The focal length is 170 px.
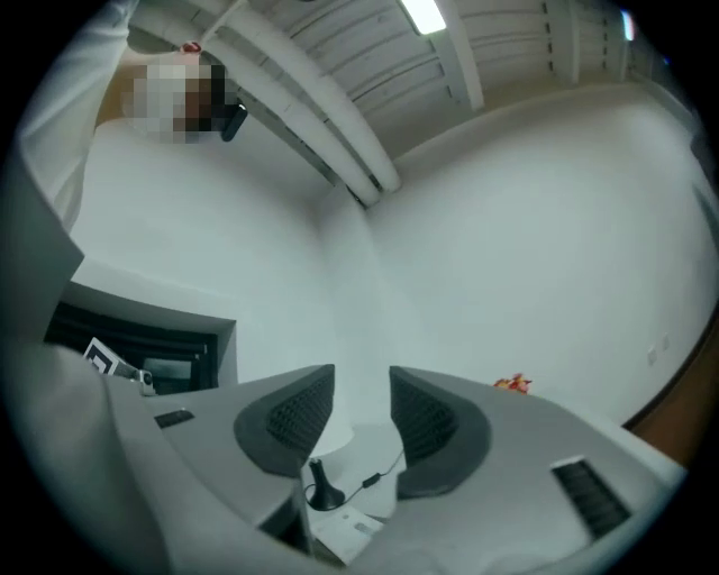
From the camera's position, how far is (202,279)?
518 millimetres

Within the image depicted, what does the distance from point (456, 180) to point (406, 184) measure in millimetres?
411

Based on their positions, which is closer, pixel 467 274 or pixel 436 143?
pixel 467 274

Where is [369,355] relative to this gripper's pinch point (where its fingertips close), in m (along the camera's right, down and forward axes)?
(0.049, 0.327, 0.774)

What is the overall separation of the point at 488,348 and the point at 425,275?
0.552 metres

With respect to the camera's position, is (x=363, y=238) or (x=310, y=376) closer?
(x=310, y=376)

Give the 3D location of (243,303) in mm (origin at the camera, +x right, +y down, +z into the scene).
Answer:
(-496, 77, 627)

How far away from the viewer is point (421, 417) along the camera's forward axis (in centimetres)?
7.4

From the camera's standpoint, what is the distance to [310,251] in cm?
119.2

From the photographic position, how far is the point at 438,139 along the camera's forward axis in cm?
111.4

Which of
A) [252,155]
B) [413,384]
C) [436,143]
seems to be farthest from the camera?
[436,143]

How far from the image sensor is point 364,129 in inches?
33.99

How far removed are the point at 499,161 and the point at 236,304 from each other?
71.43 inches

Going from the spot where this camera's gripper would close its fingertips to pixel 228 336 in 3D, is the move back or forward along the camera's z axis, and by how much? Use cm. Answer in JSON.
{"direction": "forward", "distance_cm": 47.2}

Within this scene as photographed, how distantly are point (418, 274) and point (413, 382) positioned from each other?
1026mm

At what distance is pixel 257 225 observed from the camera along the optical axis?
0.874 m

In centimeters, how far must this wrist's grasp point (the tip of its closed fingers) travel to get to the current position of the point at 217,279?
74.9

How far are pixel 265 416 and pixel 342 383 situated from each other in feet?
3.337

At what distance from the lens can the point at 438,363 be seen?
84.8cm

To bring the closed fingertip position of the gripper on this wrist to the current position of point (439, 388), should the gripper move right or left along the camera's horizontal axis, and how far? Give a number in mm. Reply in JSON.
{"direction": "right", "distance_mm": 46}

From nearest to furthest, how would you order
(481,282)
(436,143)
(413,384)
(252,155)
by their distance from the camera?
1. (413,384)
2. (481,282)
3. (252,155)
4. (436,143)

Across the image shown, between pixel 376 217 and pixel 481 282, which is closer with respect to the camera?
pixel 481 282

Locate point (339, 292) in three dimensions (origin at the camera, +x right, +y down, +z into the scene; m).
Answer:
(-0.140, 0.046, 1.100)

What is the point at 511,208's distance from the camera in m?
0.784

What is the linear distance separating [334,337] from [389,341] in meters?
0.352

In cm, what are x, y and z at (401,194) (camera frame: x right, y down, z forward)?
(33.1, -74.5, 127.4)

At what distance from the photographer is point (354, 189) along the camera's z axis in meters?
1.285
